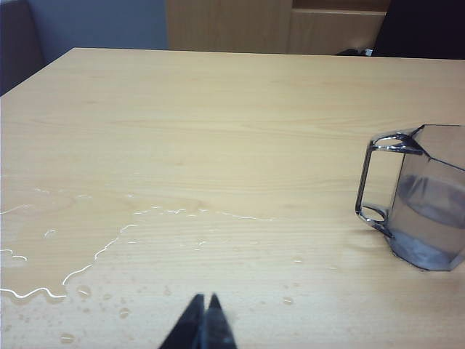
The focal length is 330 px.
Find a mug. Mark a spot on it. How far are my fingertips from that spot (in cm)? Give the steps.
Where the fingertips would meet: at (206, 307), depth: about 9.5 cm
Mug: at (429, 204), depth: about 24.7 cm
Ahead = object depth - fingertip depth = 24.7 - 9.5 = 15.2 cm
Right of the fingertips: about 15.1 cm
Down from the fingertips: about -1.6 cm
Straight-line distance = sqrt(ahead^2 + right^2 + down^2) = sqrt(15.2^2 + 15.1^2 + (-1.6)^2) = 21.5 cm
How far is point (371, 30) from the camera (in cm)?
139.7
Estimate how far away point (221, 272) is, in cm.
27.0
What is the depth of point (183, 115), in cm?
52.0
